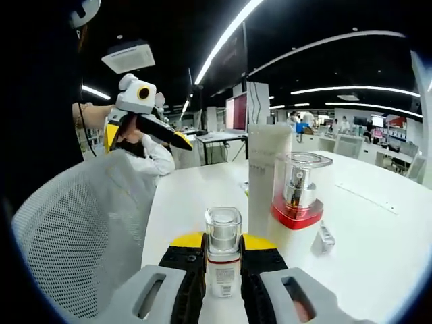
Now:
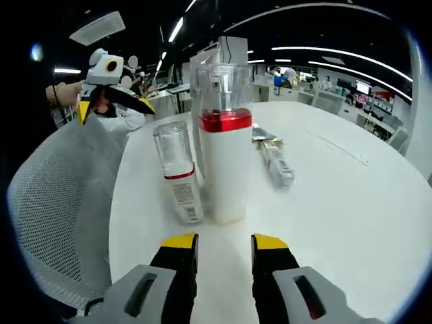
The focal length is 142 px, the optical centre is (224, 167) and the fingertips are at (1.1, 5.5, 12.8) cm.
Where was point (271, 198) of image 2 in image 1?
[314, 266]
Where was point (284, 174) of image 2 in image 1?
[326, 241]
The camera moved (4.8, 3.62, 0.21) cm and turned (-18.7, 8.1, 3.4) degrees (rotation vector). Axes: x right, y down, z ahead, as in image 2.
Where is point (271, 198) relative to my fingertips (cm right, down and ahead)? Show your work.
In image 1: (314, 266)
Lens distortion: too large to triangulate
Depth ≈ 20.1 cm
Right of the camera ≈ 7.0 cm
Down from the camera ≈ 4.6 cm
From the fingertips = (right, down, depth) − fingertips = (7.0, 4.6, 20.1) − (1.1, 5.5, 12.8) = (5.9, -0.9, 7.3) cm
Between the fingers? no
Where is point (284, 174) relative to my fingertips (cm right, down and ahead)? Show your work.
In image 1: (326, 241)
Lens distortion: too large to triangulate
Depth ≈ 20.1 cm
Right of the camera ≈ 9.0 cm
Down from the camera ≈ 1.0 cm
From the fingertips = (right, down, depth) − fingertips = (9.0, 1.0, 20.1) − (1.1, 5.5, 12.8) = (7.9, -4.5, 7.3) cm
Between the fingers? no
